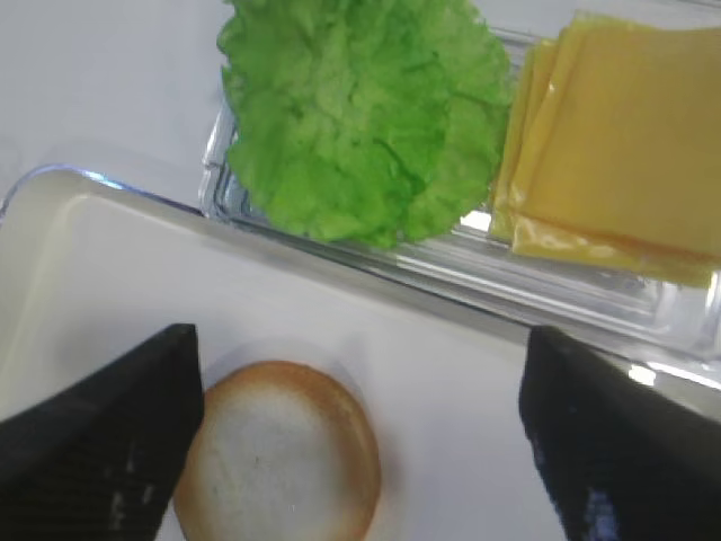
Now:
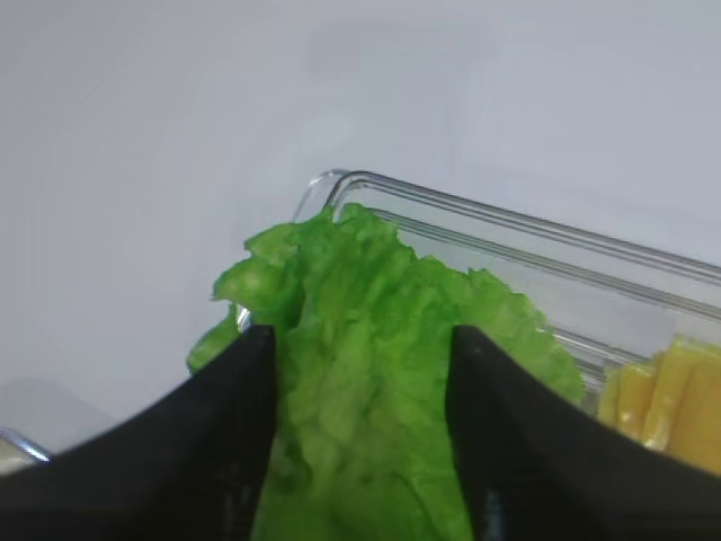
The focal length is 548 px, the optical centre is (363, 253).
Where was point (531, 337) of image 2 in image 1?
[469, 30]
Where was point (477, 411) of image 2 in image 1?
on the gripper
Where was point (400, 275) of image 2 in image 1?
out of view
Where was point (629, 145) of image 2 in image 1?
out of view
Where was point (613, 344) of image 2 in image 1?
[532, 29]
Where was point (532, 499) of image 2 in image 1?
on the gripper
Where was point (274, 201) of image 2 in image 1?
out of view
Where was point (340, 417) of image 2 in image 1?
[331, 99]
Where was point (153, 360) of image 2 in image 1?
[167, 109]
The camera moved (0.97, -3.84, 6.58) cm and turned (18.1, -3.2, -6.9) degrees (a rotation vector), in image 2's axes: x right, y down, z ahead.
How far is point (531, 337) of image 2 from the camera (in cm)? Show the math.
Same point in image 1: (469, 30)
Lens distortion: small
Without the rotation = (469, 30) rotated by (-18.1, 3.2, 6.9) degrees = (507, 227)
Parallax in y = 227 - 337 = -110 px
Pixels from centre = 227 - 253 = -26 px
Depth = (focal length * move down - pixels from centre * move ahead) / parallax = (548 * (-3.84) - (-26) * 6.58) / (-110) = (-2104.32 - (-171.08)) / (-110) = -1933.24 / (-110) = 17.6 cm
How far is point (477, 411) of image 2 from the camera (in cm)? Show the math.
Same point in image 1: it moves with the camera, so can't triangulate
Depth by eye ~ 9.6 cm
